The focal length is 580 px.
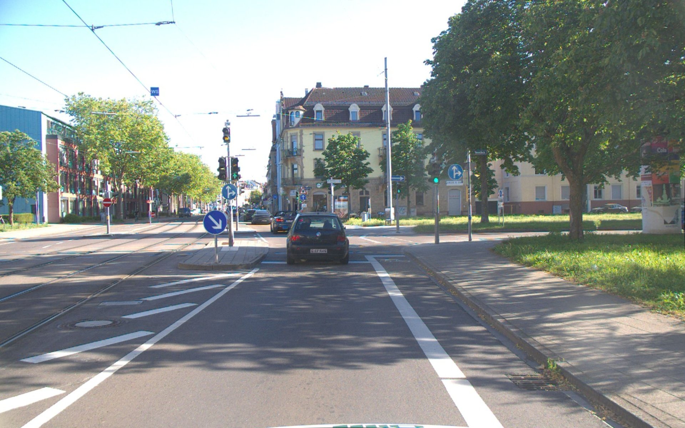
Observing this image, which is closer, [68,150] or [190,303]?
[190,303]

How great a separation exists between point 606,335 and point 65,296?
345 inches

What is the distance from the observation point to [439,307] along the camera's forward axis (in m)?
9.06

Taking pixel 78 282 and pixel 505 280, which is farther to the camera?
pixel 78 282

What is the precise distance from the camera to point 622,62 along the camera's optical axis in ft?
31.0

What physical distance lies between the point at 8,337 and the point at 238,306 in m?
3.09

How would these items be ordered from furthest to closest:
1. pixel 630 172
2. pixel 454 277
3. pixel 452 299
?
pixel 630 172
pixel 454 277
pixel 452 299

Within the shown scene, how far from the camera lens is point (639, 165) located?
18801 millimetres

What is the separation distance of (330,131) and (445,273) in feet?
205

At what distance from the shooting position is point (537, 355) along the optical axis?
20.4 ft

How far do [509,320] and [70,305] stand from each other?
6.86 metres

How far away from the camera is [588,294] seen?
9.05 metres

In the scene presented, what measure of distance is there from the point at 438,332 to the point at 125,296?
226 inches

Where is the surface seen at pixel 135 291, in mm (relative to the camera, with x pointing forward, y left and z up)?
(10539, 3890, -1415)

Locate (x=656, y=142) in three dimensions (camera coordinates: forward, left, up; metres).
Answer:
(22.07, -11.83, 2.47)

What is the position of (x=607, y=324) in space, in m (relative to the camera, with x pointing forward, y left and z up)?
(7.01, -3.16, -1.32)

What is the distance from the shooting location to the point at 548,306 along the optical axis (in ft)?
27.3

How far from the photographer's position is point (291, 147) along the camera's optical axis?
74.9 meters

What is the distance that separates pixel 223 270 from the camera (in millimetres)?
14103

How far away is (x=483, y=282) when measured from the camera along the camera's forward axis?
36.0 ft

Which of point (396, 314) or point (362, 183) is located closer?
point (396, 314)

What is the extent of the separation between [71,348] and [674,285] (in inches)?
348

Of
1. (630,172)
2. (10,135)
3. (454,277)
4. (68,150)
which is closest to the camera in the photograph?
(454,277)
